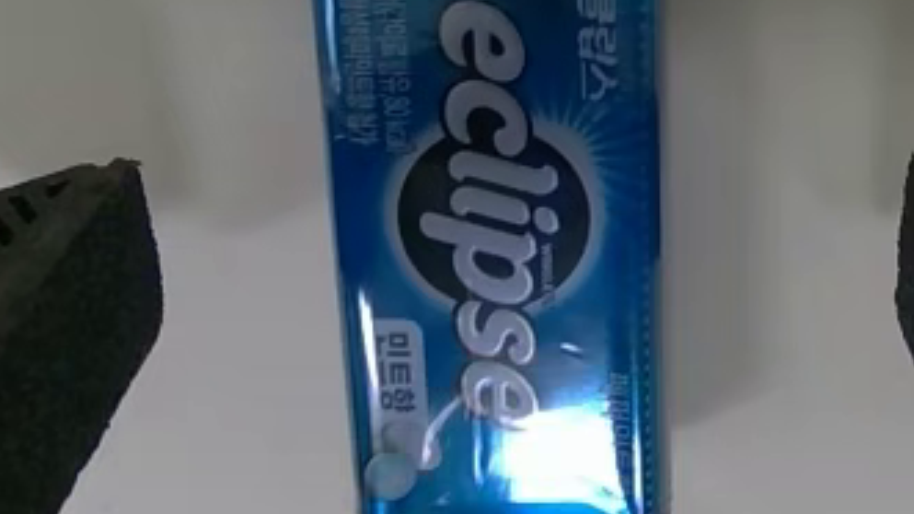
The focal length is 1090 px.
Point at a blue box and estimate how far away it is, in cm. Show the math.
Position in the image: (484, 17)
Endpoints: (335, 215), (658, 215)
Apparent size = 658 - 335 = 323 px
Actual size ~ 3.6 cm
Distance = focal length * actual size / apparent size = 1090 * 3.6 / 323 = 12.1 cm
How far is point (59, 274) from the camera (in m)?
0.094
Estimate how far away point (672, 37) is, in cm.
14.0
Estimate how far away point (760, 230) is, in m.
0.146
